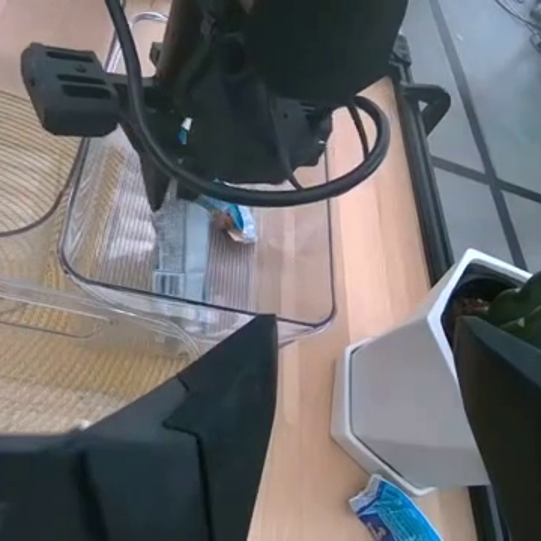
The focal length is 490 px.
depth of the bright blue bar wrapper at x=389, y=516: 0.32 meters
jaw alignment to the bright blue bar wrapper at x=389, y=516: Right 0.04 meters; down 0.22 meters
